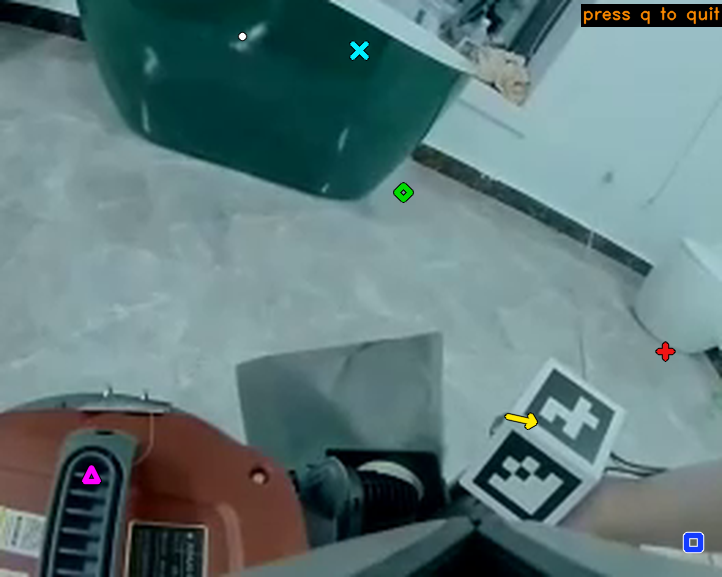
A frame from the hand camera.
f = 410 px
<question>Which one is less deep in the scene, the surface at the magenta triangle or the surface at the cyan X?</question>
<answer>the surface at the magenta triangle</answer>
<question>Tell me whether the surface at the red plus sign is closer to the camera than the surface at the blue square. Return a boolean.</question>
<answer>false</answer>
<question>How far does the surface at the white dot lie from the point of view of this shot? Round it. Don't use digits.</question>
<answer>ninety-one centimetres</answer>
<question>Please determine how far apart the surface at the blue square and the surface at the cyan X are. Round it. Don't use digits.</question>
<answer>one hundred seven centimetres</answer>
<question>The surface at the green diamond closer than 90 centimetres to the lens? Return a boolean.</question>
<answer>false</answer>
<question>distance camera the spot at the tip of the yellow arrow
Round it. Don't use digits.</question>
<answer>twenty-one centimetres</answer>
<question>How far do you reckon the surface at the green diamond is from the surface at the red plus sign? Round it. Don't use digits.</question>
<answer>one hundred forty-one centimetres</answer>
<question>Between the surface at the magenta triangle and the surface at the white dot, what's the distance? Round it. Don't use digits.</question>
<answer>one hundred one centimetres</answer>
